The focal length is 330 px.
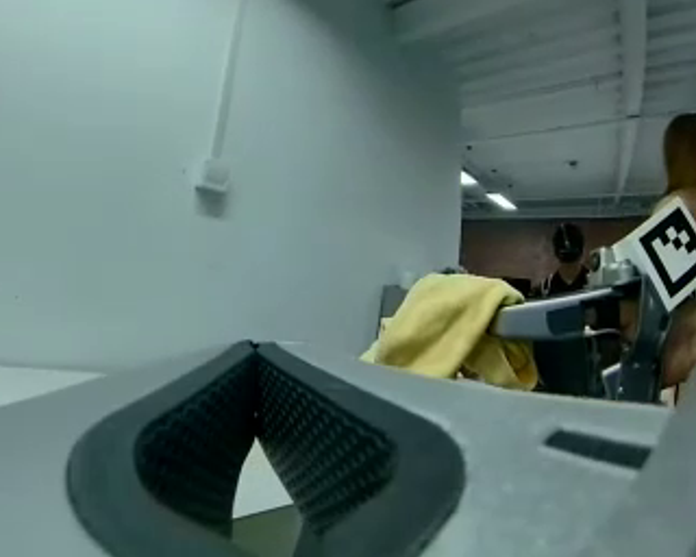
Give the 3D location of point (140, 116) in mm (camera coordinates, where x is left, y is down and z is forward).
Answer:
(534, -413, 665)

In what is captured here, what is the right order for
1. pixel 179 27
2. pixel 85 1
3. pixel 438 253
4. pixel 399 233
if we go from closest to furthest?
pixel 85 1 < pixel 179 27 < pixel 399 233 < pixel 438 253

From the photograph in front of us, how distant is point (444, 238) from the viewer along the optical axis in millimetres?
2203

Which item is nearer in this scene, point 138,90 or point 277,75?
point 138,90

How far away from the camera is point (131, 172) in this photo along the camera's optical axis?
68.5 cm

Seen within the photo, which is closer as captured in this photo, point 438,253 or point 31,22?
point 31,22

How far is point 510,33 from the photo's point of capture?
1.717 m

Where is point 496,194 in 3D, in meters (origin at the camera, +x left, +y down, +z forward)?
(-2.057, -1.037, 4.434)

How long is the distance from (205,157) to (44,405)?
3.079ft

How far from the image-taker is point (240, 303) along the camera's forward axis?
3.406 ft

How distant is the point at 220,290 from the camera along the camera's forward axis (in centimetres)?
97.3

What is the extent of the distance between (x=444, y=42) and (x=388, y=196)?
1240 millimetres

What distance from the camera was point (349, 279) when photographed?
1.462 m

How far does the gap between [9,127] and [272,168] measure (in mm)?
804

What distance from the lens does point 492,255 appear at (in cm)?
513.0

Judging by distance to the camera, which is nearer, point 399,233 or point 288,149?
point 288,149

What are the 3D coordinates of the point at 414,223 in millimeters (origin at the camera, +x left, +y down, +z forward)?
(-371, -295, 1857)

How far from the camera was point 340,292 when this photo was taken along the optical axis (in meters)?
1.426

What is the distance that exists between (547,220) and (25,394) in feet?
18.628

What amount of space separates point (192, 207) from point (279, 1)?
34.71 inches

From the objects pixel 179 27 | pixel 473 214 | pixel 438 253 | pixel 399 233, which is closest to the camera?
pixel 179 27

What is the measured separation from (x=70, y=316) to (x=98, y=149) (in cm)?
43.9

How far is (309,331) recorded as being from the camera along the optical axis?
4.327 ft
